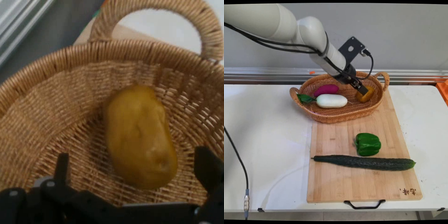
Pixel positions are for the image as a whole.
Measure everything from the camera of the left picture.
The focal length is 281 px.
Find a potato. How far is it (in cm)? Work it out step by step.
Position in the image: (140, 135)
Endpoints: (125, 88), (152, 189)
Size in the image = sqrt((152 - 125)^2 + (189 - 88)^2) = 105 px
True size ≈ 9.2 cm
Distance = focal length * true size / size in the image = 281 * 9.2 / 105 = 24.6 cm
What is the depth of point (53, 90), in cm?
26.9
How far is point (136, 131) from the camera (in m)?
0.238
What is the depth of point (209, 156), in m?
0.154
